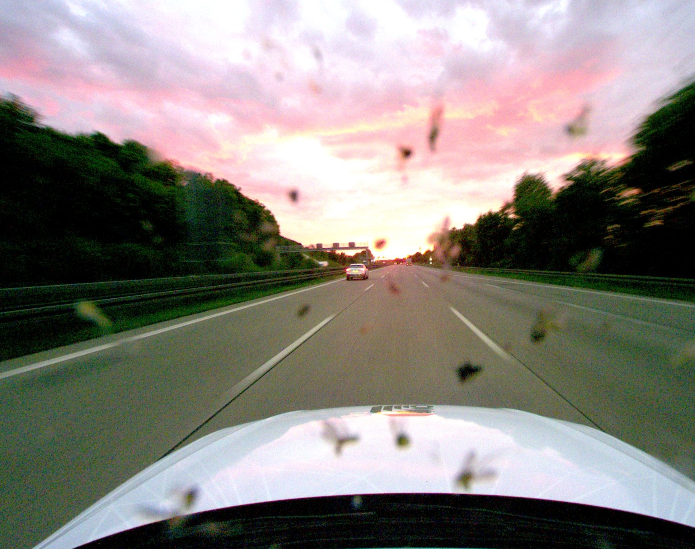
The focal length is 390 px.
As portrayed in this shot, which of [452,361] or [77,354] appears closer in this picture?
[452,361]

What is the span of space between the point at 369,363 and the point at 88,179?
56314mm

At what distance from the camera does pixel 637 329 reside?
25.0 feet

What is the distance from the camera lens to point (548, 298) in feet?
47.9

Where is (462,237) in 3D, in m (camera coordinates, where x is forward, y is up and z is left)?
(75.17, 7.31, -23.56)

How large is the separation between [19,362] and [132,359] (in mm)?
1780

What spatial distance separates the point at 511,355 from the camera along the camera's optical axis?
5.93 metres

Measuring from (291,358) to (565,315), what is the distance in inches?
301

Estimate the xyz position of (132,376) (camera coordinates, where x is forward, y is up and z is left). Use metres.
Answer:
(5.93, -1.41, 2.96)

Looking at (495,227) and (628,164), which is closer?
(628,164)

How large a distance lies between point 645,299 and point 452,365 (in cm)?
1185

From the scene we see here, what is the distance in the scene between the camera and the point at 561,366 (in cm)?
520

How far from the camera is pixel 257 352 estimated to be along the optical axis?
23.8 feet

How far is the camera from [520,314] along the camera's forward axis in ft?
34.2

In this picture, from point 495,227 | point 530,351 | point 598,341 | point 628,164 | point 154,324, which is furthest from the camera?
point 495,227

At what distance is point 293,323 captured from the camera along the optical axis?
34.2 feet

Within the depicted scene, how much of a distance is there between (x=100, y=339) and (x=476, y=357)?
8.03 metres

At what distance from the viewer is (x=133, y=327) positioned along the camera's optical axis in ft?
34.7

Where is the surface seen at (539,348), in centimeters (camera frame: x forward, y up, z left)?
(640, -127, -336)

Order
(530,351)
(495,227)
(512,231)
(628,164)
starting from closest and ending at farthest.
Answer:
1. (530,351)
2. (628,164)
3. (512,231)
4. (495,227)

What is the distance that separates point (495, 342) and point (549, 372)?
2.08 metres

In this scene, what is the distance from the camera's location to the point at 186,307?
13.6 m

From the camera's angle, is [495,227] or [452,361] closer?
[452,361]
